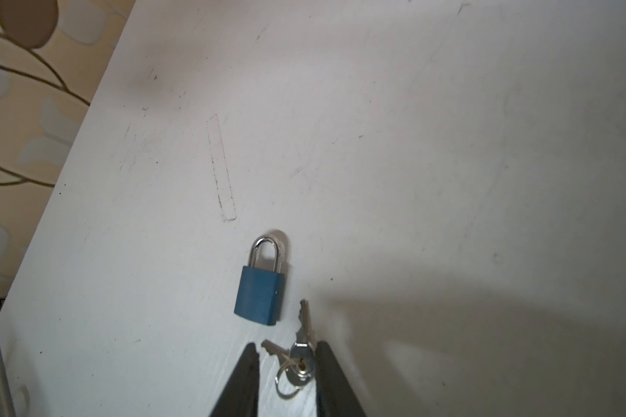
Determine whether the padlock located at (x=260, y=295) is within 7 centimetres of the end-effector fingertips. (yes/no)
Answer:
yes
